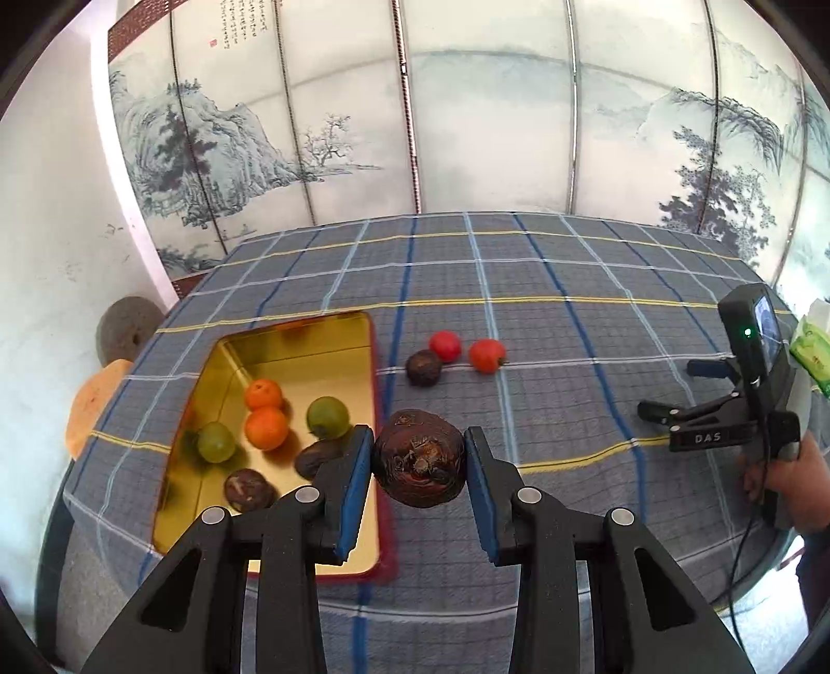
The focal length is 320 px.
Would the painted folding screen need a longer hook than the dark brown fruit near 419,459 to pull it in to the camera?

Yes

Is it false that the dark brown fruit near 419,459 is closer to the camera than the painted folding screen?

No

